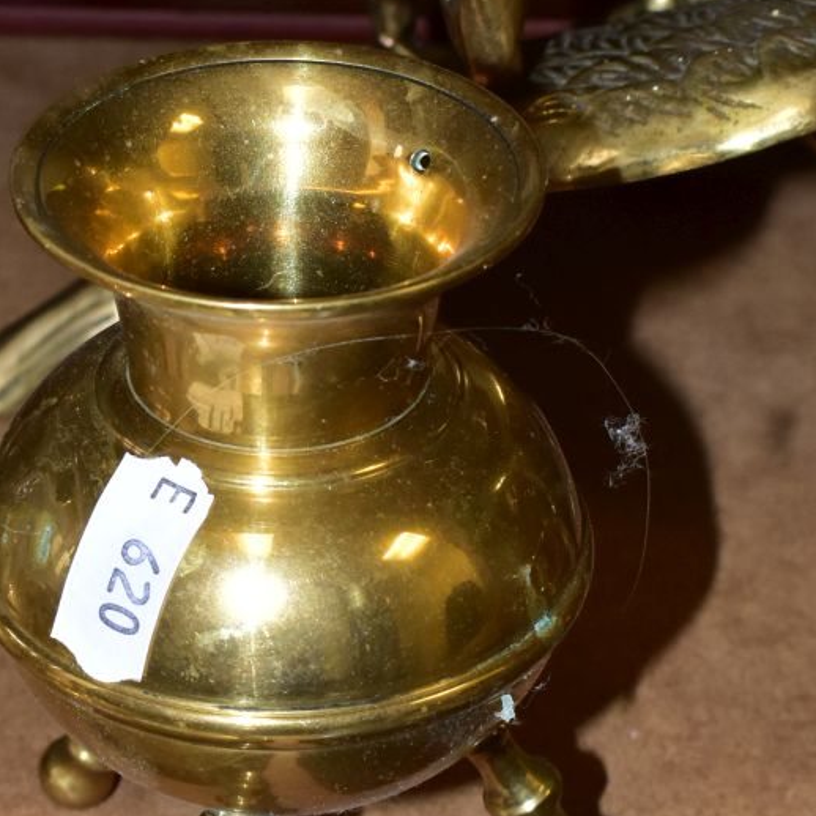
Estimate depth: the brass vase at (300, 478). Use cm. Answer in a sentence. In camera coordinates, the brass vase at (300, 478) has a depth of 57.5 cm.
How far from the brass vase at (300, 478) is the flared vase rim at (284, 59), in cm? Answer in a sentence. The real-world distance between the flared vase rim at (284, 59) and the brass vase at (300, 478) is approximately 6.2 cm.
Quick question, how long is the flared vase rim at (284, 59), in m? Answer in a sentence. The maximum extent of the flared vase rim at (284, 59) is roughly 0.071 m.
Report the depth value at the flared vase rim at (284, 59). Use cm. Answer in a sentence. From the viewpoint of this photo, the flared vase rim at (284, 59) is 59.8 cm away.
